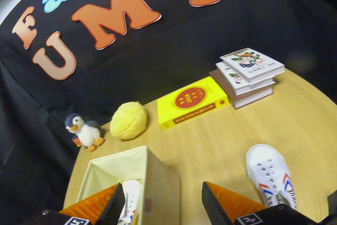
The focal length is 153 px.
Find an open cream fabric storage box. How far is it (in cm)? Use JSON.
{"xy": [156, 197], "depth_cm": 24.4}
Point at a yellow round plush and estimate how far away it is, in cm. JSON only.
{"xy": [129, 121], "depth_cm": 56.8}
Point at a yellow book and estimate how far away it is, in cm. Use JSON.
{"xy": [190, 101], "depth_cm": 55.5}
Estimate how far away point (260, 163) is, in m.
0.270
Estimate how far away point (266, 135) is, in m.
0.346
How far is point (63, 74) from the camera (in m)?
0.742
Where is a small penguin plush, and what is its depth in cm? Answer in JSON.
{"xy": [84, 132], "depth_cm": 68.0}
